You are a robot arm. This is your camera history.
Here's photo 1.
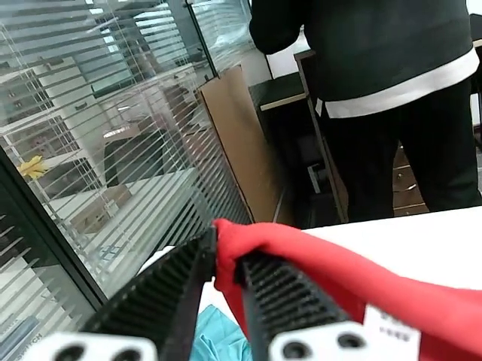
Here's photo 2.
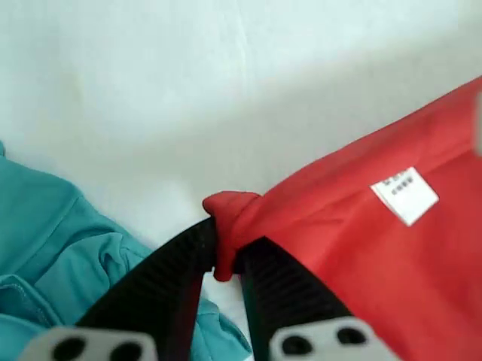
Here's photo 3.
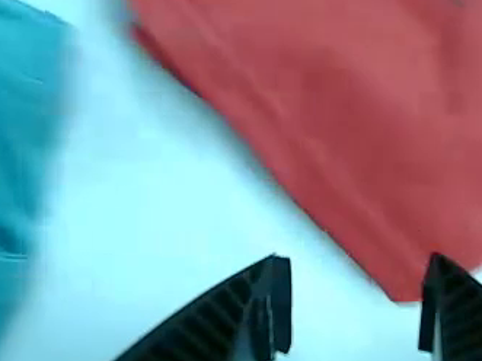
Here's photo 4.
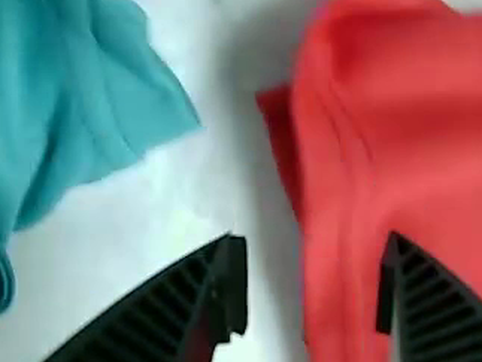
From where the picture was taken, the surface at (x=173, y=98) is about 16.2 centimeters away.
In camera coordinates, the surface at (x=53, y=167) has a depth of 17.0 centimeters.
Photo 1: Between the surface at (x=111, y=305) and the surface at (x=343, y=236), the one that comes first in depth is the surface at (x=111, y=305).
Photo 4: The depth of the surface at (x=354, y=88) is 15.7 centimeters.
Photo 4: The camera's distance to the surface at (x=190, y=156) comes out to 19.3 centimeters.
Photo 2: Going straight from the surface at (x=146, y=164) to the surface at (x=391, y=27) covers 14.9 centimeters.
